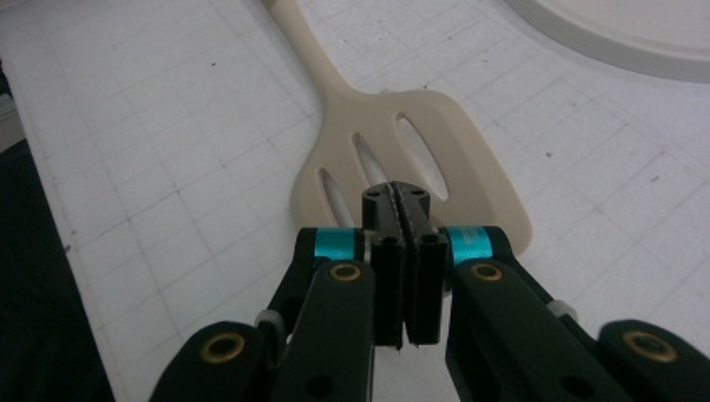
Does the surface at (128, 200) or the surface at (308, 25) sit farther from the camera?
I think the surface at (308, 25).
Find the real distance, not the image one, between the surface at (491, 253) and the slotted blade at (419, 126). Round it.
Around 11 cm, point to point.
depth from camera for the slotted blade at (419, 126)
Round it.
The camera is 18 cm from the slotted blade at (419, 126).
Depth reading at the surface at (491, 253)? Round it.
Estimated at 8 cm.
